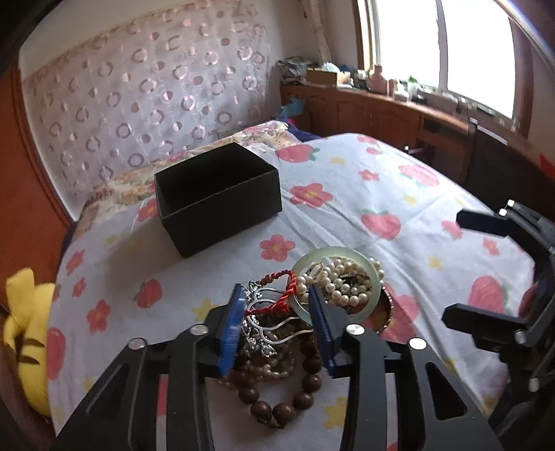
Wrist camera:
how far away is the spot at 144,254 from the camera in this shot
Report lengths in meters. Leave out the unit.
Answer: 0.226
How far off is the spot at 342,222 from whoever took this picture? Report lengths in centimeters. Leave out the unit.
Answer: 23.2
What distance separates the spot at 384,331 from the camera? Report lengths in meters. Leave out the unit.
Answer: 0.141
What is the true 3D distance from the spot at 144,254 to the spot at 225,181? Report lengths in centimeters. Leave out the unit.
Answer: 15.9
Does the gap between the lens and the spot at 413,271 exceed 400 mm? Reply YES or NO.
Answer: NO.
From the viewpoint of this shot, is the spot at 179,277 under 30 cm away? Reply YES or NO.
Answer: YES.
